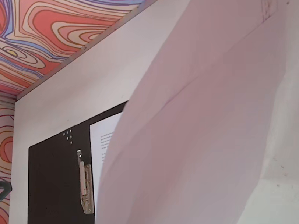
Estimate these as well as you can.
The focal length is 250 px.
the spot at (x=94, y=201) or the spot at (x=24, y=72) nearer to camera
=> spot at (x=94, y=201)
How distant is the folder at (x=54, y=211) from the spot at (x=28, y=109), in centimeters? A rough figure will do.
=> 36
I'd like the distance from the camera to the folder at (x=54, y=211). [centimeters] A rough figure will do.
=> 62
